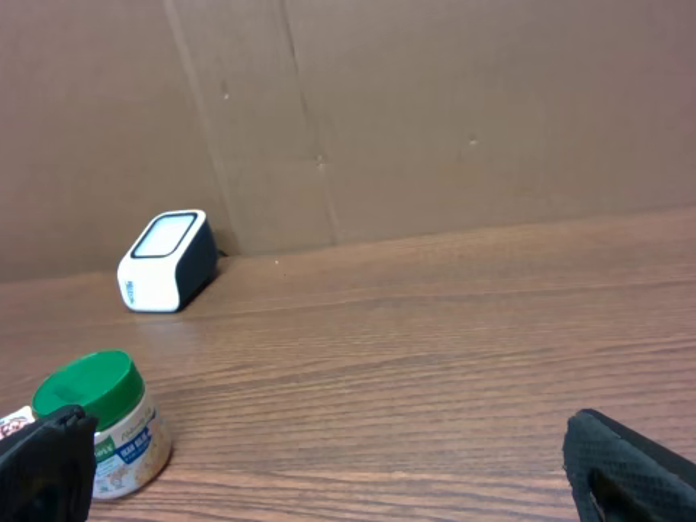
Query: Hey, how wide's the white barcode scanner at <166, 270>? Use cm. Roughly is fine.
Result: 12
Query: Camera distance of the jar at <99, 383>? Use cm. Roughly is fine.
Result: 31
